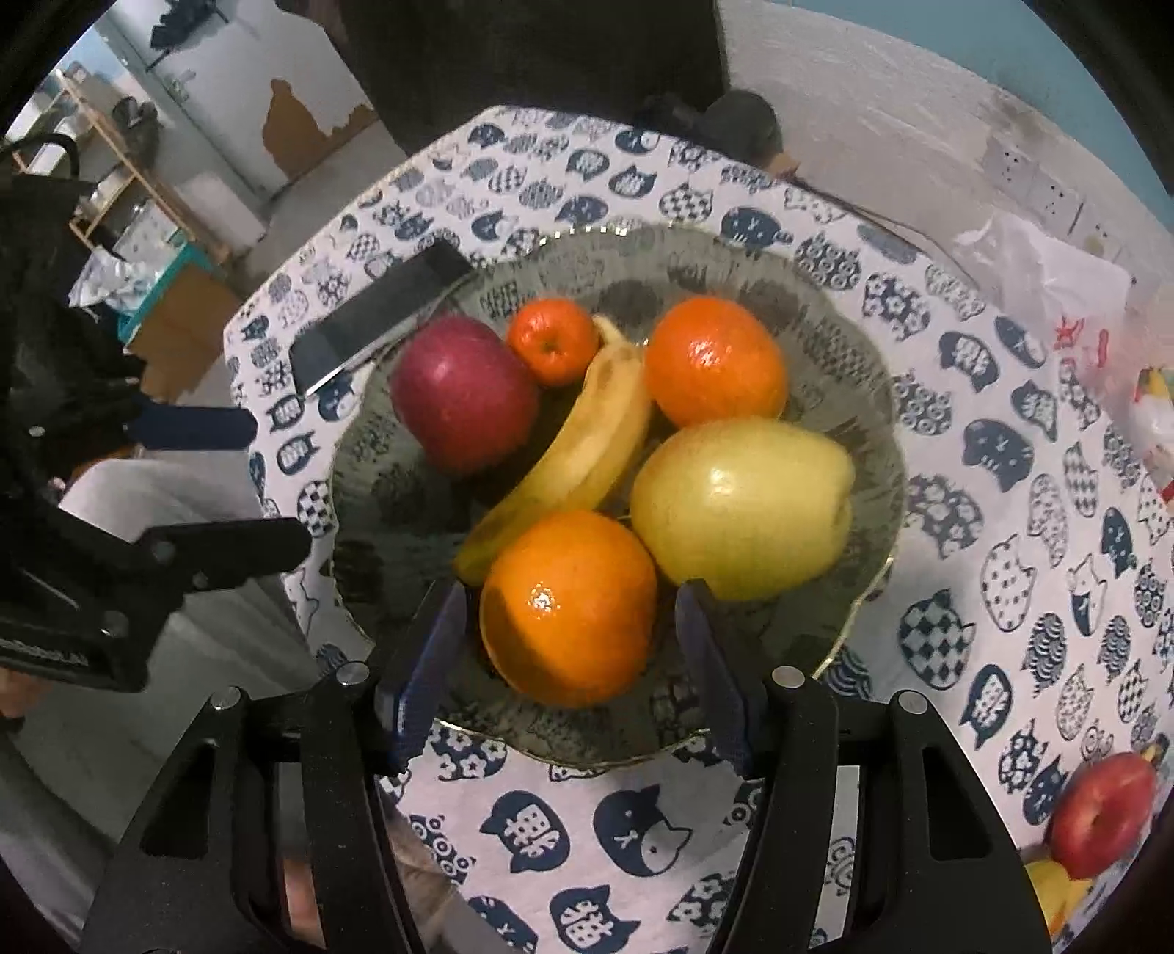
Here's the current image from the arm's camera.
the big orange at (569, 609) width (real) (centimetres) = 6
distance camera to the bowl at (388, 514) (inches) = 9
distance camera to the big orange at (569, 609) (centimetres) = 13
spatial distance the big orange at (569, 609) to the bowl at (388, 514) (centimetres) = 14
